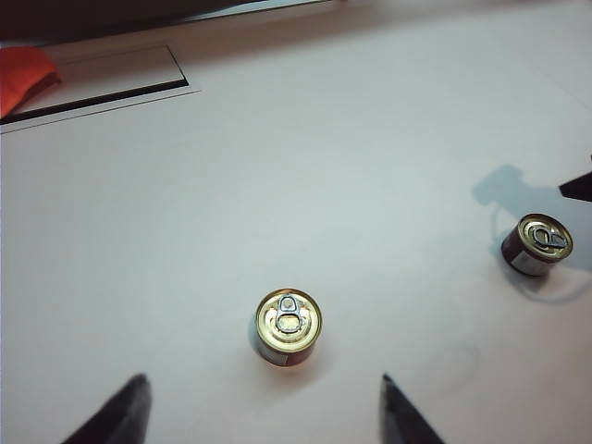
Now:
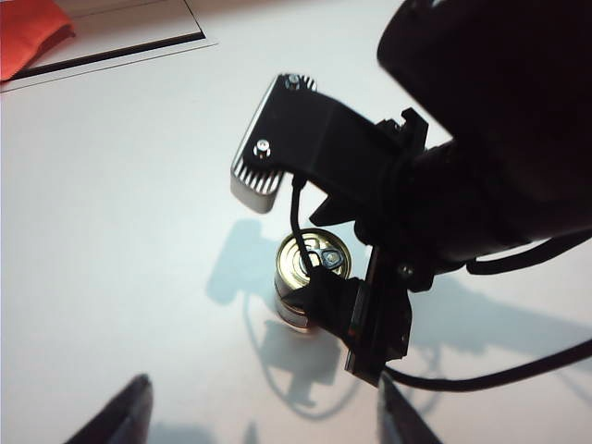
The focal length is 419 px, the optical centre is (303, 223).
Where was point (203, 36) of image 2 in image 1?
[186, 83]
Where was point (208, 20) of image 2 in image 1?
[192, 68]
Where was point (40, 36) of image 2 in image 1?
[26, 83]
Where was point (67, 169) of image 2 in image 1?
[51, 213]
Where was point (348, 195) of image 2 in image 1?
moved
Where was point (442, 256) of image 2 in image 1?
moved
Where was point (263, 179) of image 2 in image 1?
moved
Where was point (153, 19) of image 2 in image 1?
[138, 67]
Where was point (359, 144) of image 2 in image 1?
moved
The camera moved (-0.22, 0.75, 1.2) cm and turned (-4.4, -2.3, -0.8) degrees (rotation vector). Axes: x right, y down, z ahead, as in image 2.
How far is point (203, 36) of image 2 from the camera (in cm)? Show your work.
Same point in image 1: (186, 83)
Lens distortion: small
With the camera's turn undone = (186, 83) rotated by (4.4, 2.3, 0.8) degrees = (203, 46)
Shift in y = 46 − 36 = 10 px
Pixels from centre = 46 − 223 = -177 px
Depth = (focal length × move down − pixels from centre × move ahead) / shift = (419 × 0.75 − (-177) × 1.2) / 10 = (314.25 − (-212.4)) / 10 = 526.65 / 10 = 52.7 cm
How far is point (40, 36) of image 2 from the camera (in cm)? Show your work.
Same point in image 1: (26, 83)
Lens distortion: small
With the camera's turn undone = (26, 83) rotated by (4.4, 2.3, 0.8) degrees = (44, 47)
Shift in y = 47 − 36 = 11 px
Pixels from centre = 47 − 223 = -176 px
Depth = (focal length × move down − pixels from centre × move ahead) / shift = (419 × 0.75 − (-176) × 1.2) / 11 = (314.25 − (-211.2)) / 11 = 525.45 / 11 = 47.8 cm
